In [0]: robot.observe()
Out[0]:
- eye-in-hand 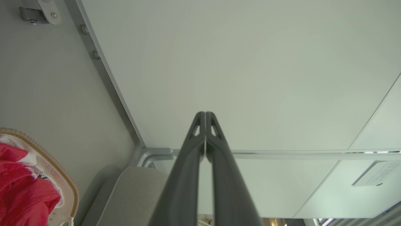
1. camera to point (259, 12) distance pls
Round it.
about 46 centimeters
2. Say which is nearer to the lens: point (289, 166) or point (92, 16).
point (92, 16)
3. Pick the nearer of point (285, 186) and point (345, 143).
point (345, 143)
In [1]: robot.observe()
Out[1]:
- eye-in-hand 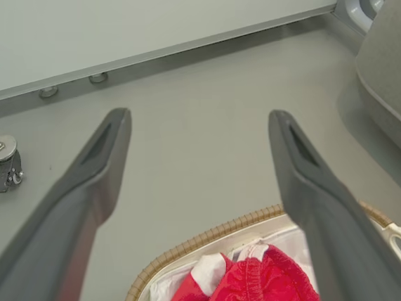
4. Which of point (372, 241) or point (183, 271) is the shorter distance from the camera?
point (372, 241)
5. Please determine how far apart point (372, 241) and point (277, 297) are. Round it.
about 36 centimeters
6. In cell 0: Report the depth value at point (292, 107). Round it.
about 64 centimeters
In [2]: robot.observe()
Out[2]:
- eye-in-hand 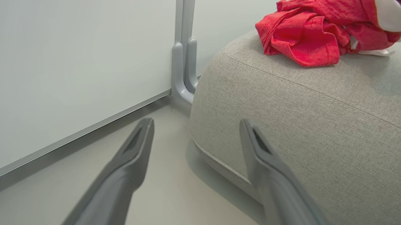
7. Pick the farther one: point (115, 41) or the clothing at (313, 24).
point (115, 41)
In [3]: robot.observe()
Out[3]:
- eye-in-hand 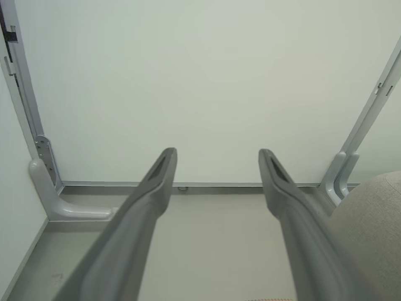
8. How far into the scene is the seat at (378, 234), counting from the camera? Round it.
about 42 centimeters
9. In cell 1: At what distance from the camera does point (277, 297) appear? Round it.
about 40 centimeters
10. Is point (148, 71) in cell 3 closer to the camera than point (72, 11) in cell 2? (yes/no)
no
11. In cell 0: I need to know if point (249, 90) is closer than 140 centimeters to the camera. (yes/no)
yes
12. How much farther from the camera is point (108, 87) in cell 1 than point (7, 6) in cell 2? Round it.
38 centimeters
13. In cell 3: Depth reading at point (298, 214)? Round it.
about 7 centimeters
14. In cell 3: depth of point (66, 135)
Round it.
about 56 centimeters
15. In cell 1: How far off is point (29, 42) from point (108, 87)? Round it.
about 20 centimeters
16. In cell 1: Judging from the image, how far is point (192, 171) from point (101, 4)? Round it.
about 32 centimeters
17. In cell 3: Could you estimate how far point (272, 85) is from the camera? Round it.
about 56 centimeters
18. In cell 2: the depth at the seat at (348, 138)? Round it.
about 29 centimeters
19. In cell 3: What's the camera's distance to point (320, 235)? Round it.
about 6 centimeters
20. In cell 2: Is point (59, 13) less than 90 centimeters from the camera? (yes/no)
yes
